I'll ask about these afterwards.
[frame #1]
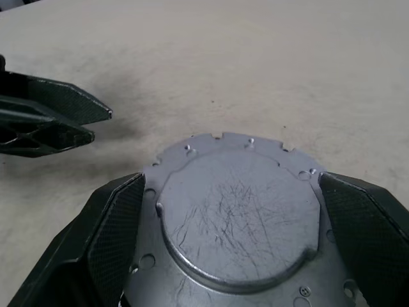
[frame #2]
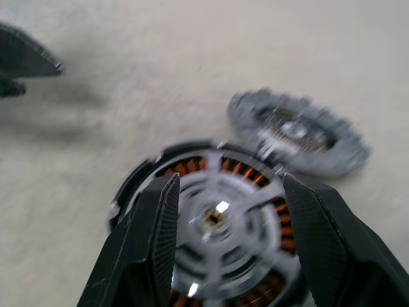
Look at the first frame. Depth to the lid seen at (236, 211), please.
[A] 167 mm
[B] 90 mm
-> B
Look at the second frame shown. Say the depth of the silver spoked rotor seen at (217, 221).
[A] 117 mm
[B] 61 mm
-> A
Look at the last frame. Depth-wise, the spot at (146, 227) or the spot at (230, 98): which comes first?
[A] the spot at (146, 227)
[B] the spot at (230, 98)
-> A
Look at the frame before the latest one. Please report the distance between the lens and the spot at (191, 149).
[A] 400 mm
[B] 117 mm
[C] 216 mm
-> B
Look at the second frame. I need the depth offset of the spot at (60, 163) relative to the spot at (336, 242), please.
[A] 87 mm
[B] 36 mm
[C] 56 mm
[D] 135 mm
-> A
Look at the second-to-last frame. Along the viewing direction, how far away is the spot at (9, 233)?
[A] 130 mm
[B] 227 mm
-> A
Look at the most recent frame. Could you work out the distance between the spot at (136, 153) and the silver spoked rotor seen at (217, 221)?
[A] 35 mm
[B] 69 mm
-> B
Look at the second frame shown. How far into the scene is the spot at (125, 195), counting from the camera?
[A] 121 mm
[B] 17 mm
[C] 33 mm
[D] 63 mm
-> A
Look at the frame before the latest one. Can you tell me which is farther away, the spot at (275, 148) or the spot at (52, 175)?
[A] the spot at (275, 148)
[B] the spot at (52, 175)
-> B
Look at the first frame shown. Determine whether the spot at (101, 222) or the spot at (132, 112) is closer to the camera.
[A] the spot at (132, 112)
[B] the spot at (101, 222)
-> B
